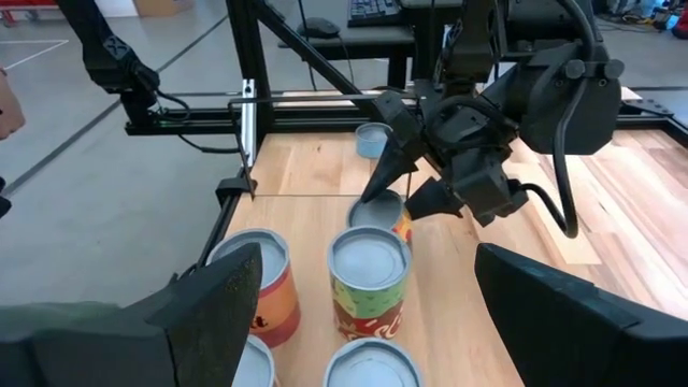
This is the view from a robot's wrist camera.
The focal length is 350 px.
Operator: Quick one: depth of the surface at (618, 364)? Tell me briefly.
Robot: It's about 6.2 cm away.
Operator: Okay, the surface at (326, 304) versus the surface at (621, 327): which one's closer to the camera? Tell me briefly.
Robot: Closer: the surface at (621, 327)
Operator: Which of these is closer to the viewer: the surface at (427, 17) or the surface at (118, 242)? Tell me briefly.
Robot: That would be the surface at (427, 17).
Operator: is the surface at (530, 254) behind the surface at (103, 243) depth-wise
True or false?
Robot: false
